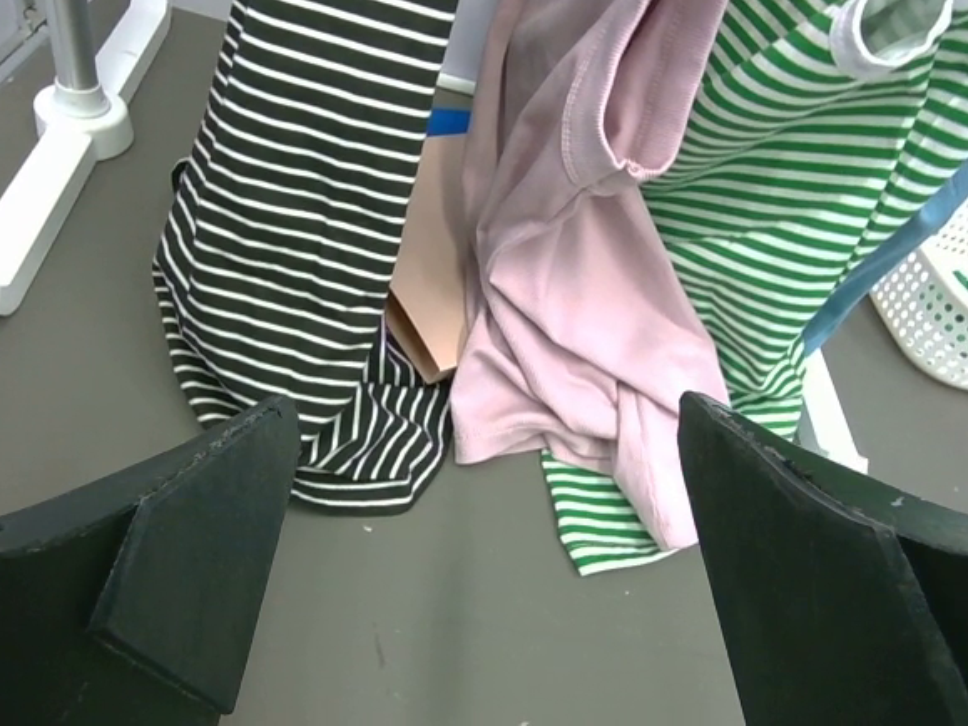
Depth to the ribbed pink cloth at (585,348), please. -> That's 0.373 m.
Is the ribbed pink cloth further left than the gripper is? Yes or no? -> No
